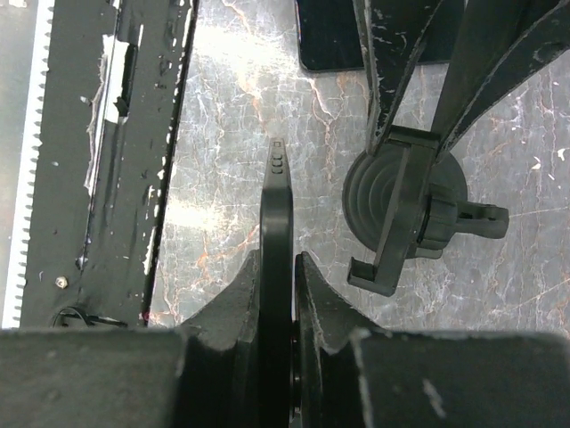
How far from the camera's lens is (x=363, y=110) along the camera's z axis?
346 millimetres

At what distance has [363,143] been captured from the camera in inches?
13.78

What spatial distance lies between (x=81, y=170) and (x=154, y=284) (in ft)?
0.405

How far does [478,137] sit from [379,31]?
0.914 ft

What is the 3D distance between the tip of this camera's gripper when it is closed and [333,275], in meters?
0.226

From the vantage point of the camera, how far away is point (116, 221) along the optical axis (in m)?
0.355

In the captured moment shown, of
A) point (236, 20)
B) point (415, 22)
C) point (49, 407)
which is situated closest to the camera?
point (49, 407)

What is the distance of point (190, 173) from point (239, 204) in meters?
0.053

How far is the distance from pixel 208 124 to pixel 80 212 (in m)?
0.142

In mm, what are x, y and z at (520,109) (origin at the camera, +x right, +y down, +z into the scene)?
(215, -96, 348)

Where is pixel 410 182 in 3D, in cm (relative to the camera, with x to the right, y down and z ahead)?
(5.5, -1.4, 16.9)

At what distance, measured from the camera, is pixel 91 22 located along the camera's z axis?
32.9 cm

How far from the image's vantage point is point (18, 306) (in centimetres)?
36.3

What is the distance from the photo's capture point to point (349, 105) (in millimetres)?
345

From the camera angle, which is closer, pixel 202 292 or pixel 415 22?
pixel 415 22

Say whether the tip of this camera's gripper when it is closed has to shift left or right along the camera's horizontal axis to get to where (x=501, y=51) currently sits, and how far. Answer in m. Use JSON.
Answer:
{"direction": "right", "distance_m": 0.069}

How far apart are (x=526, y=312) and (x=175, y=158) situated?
36.9 cm

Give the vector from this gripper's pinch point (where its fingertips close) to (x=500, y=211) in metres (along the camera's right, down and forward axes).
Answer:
(0.117, -0.018, 0.057)

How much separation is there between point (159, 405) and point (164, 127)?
0.340m

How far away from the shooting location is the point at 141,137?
34.6 centimetres

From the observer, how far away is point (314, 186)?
0.355 meters

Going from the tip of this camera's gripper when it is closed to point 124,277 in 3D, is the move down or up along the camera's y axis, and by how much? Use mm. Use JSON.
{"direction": "down", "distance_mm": 43}

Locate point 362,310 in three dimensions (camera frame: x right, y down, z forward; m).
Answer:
(0.074, 0.094, 0.372)

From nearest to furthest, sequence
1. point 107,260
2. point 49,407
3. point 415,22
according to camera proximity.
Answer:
point 49,407 → point 415,22 → point 107,260

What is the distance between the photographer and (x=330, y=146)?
0.350 metres

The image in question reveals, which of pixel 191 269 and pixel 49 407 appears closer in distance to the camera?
pixel 49 407

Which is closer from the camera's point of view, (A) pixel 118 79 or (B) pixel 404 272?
(A) pixel 118 79
